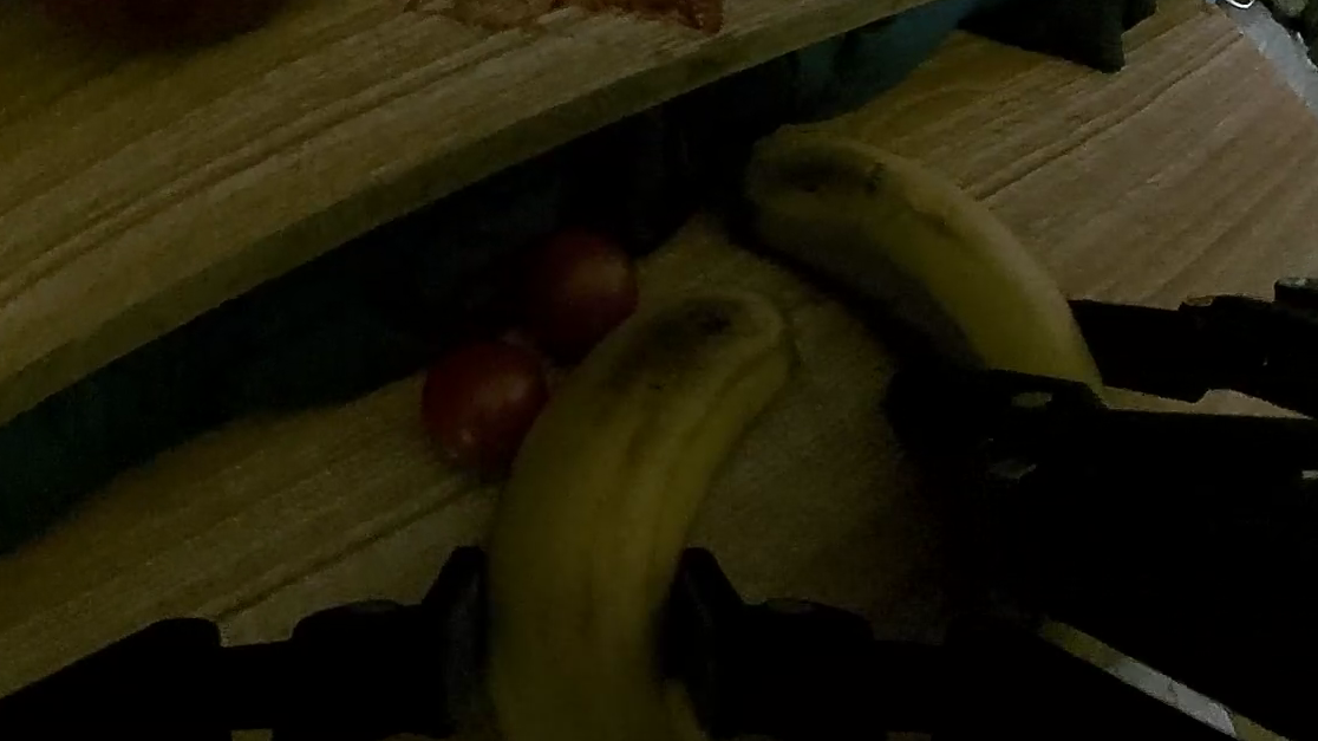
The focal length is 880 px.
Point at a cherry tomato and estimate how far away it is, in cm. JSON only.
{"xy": [484, 390], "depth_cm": 17.1}
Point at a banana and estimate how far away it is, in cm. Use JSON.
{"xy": [857, 215], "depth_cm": 18.6}
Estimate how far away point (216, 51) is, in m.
0.137
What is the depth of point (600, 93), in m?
0.142
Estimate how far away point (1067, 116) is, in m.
0.236
